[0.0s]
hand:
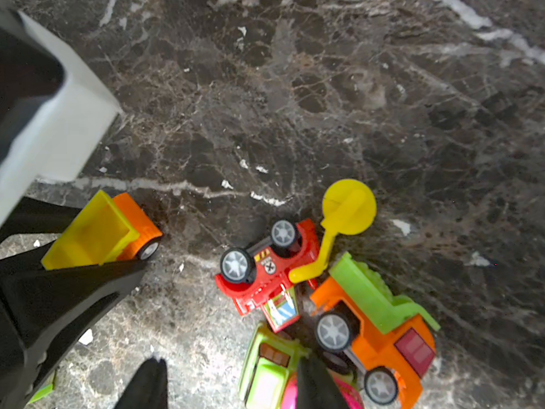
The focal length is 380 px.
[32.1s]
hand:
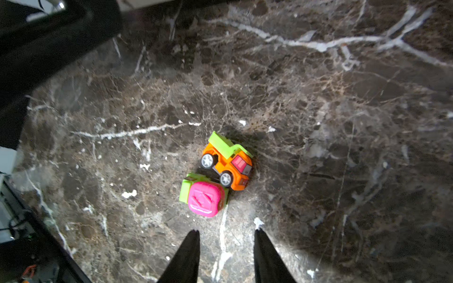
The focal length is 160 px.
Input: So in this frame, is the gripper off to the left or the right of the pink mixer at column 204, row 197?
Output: Right.
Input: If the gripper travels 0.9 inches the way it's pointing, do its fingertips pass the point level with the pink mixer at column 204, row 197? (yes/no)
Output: No.
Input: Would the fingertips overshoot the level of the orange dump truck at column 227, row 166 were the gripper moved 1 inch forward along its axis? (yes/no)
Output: No.
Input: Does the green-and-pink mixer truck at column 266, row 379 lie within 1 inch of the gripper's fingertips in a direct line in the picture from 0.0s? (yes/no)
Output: No.
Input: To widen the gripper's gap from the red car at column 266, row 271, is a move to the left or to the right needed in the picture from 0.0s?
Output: Left.
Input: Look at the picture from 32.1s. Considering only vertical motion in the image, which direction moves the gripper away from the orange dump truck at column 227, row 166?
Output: Down.
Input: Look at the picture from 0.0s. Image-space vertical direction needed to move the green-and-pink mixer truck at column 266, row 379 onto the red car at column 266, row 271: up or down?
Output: Up.
